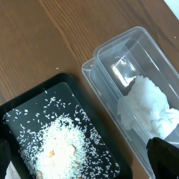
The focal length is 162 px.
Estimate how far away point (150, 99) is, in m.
0.37
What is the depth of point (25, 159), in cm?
32.9
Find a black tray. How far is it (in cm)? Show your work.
Location: (18, 105)
Edge pixels: (17, 169), (100, 122)
Span in the image = √((100 − 17)² + (169 − 122)²) = 95 px
Real span ≈ 19.9 cm
Depth = focal length × real span / span in the image = 162 × 19.9 / 95 = 33.9 cm
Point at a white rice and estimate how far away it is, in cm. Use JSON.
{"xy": [62, 145], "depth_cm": 34.9}
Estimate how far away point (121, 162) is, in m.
0.36
